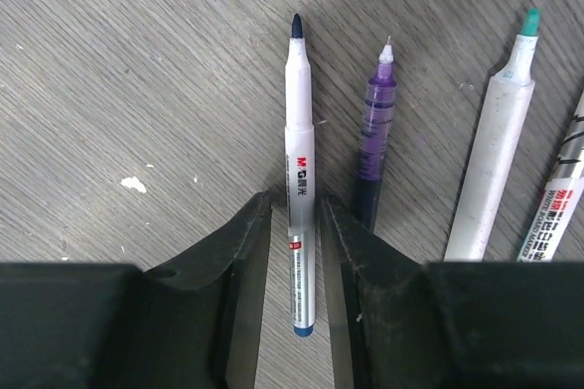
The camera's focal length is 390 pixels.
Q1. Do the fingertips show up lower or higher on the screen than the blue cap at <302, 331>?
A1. higher

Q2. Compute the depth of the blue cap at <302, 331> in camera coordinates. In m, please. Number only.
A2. 0.172

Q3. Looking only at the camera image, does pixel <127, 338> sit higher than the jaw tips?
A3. no

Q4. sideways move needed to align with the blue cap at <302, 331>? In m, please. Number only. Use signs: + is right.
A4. 0.003

